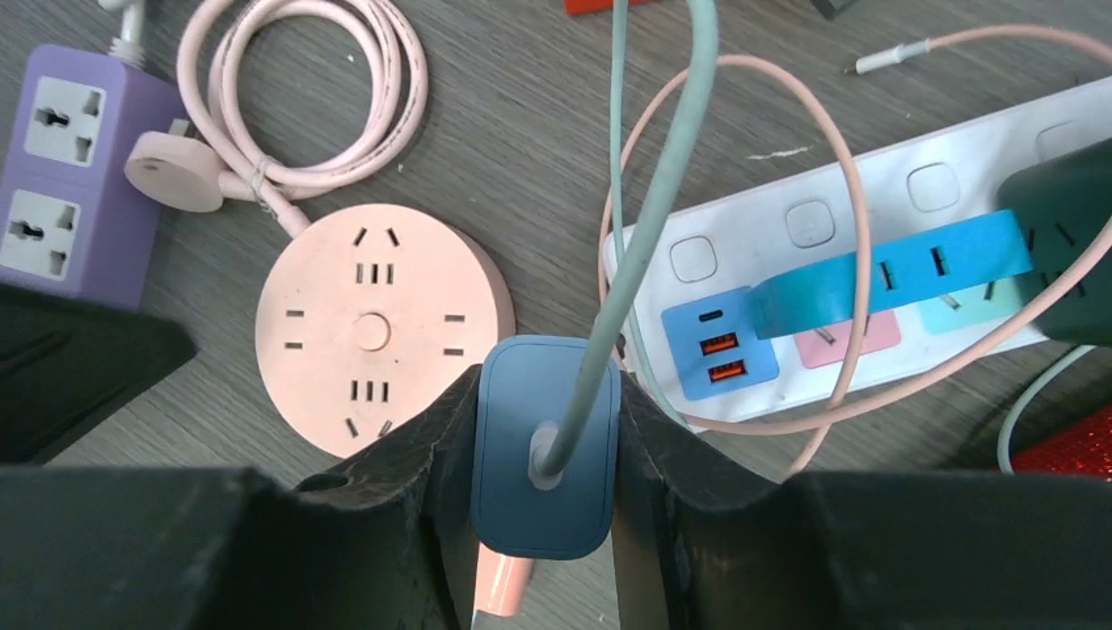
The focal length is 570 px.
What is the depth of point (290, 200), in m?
0.247
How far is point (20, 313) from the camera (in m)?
0.144
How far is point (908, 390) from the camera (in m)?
0.137
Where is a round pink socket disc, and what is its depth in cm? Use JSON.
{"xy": [383, 302], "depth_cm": 21.9}
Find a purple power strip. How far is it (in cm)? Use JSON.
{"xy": [79, 219], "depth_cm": 23.7}
